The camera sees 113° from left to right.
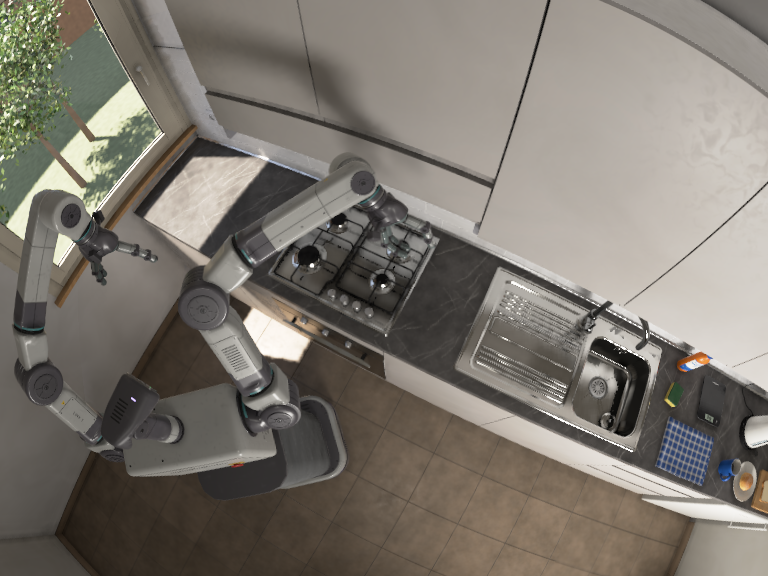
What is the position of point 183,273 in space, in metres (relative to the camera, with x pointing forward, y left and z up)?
(2.466, 1.394, 0.101)

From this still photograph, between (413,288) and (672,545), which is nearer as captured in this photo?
(413,288)

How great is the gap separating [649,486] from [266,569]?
7.352 feet

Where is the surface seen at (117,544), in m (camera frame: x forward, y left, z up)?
(1.856, 1.865, -1.795)

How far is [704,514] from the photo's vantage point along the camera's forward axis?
1.522 meters

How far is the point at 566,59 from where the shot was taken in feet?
1.559

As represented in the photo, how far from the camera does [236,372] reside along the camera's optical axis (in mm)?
771

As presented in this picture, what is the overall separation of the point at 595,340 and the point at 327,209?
1359 mm

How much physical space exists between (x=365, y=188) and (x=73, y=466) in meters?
2.841

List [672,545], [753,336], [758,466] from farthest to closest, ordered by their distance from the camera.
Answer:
[672,545], [758,466], [753,336]

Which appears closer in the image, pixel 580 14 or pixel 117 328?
pixel 580 14

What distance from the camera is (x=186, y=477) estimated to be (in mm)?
2088

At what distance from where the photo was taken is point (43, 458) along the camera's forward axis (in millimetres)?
1624

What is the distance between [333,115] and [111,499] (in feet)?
9.350

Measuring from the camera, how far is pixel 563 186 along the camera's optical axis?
2.313ft

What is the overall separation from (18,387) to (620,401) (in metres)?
3.040

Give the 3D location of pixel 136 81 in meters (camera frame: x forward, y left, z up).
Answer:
(1.428, 1.191, 0.994)

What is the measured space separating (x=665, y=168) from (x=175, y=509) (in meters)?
2.871

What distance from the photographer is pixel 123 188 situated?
1676mm

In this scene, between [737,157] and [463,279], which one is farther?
[463,279]

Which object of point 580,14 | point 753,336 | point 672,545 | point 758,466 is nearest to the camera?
point 580,14

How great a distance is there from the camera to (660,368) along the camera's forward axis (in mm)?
1412

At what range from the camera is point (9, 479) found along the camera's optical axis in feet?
4.439
